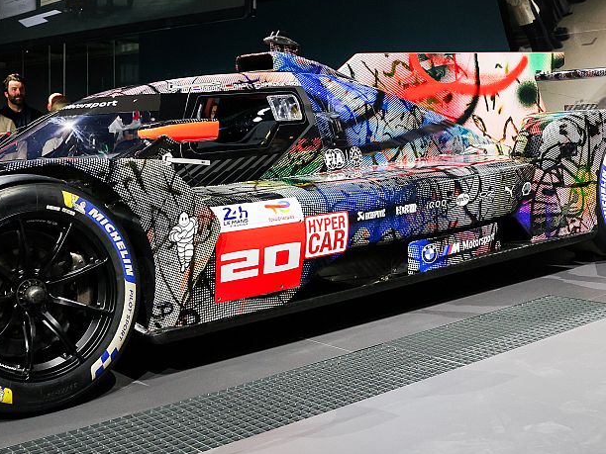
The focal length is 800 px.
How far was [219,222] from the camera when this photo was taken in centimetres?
257

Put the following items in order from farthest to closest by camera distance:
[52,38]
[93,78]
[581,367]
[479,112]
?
[93,78] > [52,38] > [479,112] > [581,367]

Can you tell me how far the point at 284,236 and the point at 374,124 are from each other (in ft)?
3.41

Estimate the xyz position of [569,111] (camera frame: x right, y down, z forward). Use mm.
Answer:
(1448, -632, 4322)

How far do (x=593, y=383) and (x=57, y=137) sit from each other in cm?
210

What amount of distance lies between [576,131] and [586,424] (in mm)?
2324

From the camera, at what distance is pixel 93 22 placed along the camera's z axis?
24.8ft

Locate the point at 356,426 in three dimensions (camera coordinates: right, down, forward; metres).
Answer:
(0.14, 0.52, 2.14)

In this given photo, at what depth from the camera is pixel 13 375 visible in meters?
2.24

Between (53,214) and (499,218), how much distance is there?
2185 millimetres

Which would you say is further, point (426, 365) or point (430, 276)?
point (430, 276)

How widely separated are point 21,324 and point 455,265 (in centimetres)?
190

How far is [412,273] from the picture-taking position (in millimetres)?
3300

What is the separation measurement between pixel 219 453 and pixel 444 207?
1.73 m

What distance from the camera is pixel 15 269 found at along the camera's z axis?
2.28 metres

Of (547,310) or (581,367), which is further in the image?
(547,310)

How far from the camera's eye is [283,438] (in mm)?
2069

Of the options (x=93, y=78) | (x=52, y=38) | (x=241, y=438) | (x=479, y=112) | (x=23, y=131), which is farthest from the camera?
(x=93, y=78)

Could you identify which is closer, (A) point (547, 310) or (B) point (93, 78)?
(A) point (547, 310)

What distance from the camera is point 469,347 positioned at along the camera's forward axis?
113 inches

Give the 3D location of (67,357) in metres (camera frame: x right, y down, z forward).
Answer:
(-0.69, 0.38, 2.35)

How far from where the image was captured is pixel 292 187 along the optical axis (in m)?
2.91

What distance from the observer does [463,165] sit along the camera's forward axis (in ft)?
12.1
